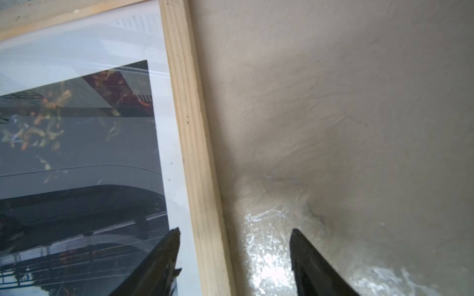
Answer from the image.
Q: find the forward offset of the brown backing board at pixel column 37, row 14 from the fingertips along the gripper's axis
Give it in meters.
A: 0.154 meters in the pointing direction.
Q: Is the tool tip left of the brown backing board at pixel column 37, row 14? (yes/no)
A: no
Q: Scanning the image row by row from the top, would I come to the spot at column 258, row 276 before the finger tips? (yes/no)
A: No.
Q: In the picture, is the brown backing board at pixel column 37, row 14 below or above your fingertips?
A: The brown backing board at pixel column 37, row 14 appears above the fingertips in the picture.
